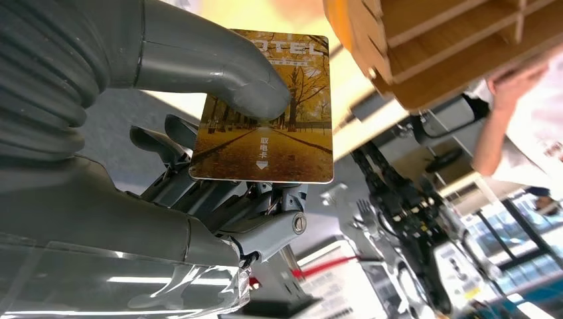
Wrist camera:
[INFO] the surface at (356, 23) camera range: 23.0 centimeters
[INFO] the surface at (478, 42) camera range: 24.0 centimeters
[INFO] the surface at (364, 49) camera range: 23.9 centimeters
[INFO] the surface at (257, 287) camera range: 131.9 centimeters
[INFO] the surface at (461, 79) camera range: 23.3 centimeters
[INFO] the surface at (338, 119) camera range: 51.3 centimeters
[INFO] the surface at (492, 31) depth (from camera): 21.5 centimeters
